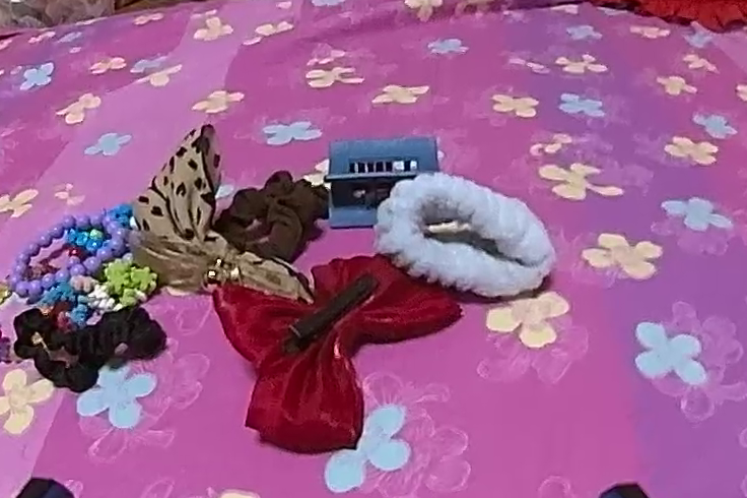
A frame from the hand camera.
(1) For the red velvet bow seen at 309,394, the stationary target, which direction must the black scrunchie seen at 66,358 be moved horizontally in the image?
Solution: Right.
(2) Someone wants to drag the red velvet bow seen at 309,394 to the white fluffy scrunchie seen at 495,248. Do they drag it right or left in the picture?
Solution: Right.
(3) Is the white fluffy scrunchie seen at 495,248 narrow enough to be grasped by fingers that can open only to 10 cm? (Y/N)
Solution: Y.
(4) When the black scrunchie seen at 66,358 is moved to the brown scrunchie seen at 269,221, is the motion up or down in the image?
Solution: Up.
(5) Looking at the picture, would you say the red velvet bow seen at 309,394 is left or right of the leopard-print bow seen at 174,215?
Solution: Right.
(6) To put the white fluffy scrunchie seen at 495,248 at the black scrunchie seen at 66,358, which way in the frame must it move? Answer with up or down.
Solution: Down.
